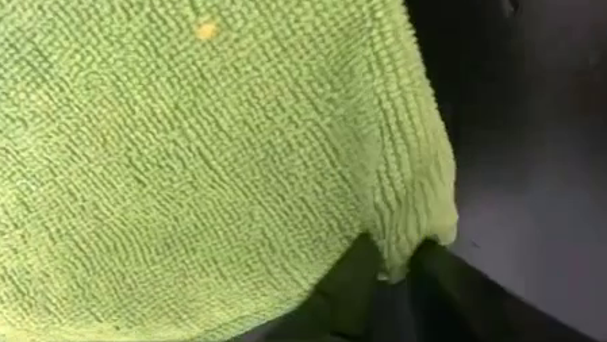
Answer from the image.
camera-to-spot at pixel (x=149, y=19) distance (centimeters) = 10.3
camera-to-spot at pixel (x=394, y=131) distance (centimeters) = 9.6
camera-to-spot at pixel (x=526, y=122) distance (centimeters) = 9.2
camera-to-spot at pixel (x=199, y=26) distance (centimeters) = 10.2
